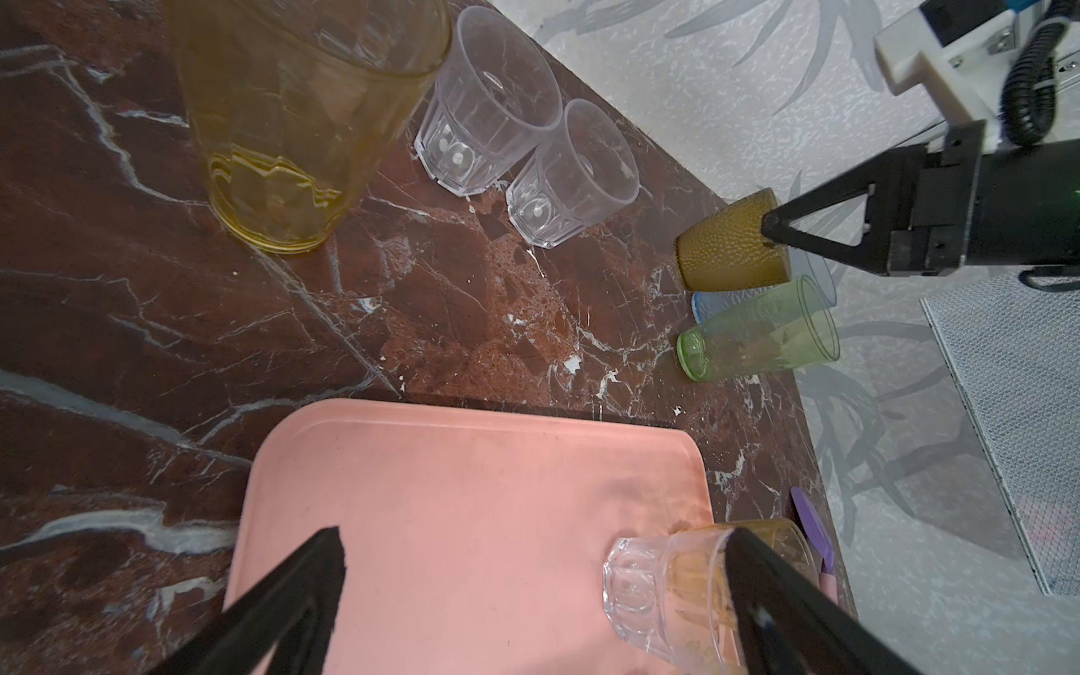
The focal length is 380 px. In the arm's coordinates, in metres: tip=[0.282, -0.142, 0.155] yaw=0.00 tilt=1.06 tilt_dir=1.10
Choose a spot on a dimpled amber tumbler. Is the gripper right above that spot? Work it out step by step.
Dimpled amber tumbler: at (724, 251)
Going straight down, the gripper lands at: (359, 538)
Error right in the picture ≈ 0.211 m
Error up in the picture ≈ 0.192 m
Picture right, in the arm's axes = (cos(yaw), sin(yaw)) = (cos(0.00), sin(0.00)) = (1.000, 0.000)
Picture up, in the arm's axes = (-sin(yaw), cos(yaw)) = (0.000, 1.000)
Move = error right × picture right + error up × picture up = 0.211 × (1.000, 0.000) + 0.192 × (0.000, 1.000) = (0.211, 0.192) m
Goal = tip + move = (0.282, -0.142) + (0.211, 0.192) = (0.493, 0.050) m
Distance to move = √(0.211² + 0.192²) = 0.285 m
Lined up (within 0.02 m)? 0.285 ≥ 0.02, so no
